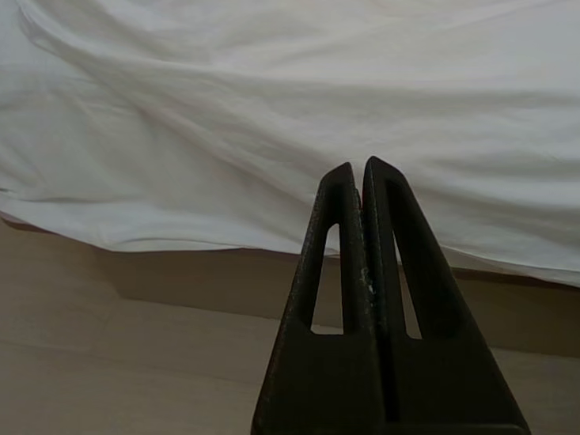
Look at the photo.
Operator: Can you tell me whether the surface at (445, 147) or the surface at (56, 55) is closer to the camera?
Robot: That would be the surface at (445, 147).
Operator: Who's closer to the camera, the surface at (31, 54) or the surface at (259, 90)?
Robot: Should be the surface at (259, 90).
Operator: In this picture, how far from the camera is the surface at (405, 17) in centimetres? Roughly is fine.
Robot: About 48 centimeters.
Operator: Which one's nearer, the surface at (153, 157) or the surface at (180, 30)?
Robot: I'd say the surface at (180, 30).
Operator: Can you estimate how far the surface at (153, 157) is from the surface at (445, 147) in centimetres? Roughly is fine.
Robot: Estimated: 37 centimeters.
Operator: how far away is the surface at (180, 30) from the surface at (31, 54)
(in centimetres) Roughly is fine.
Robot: roughly 24 centimeters
